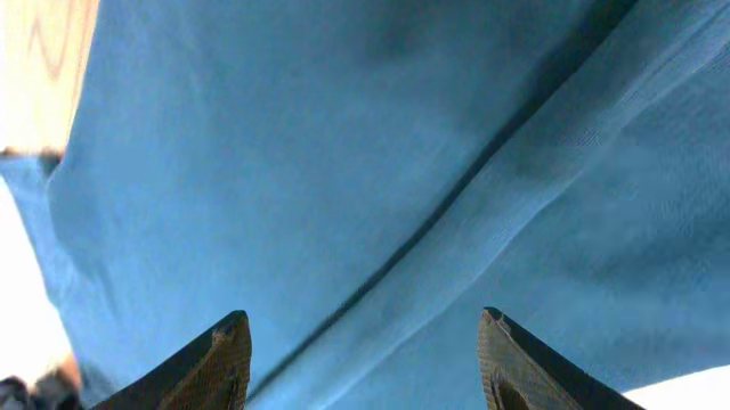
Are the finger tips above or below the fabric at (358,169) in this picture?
below

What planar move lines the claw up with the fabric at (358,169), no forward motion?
left 2 mm and up 8 mm

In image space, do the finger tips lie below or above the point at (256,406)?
above

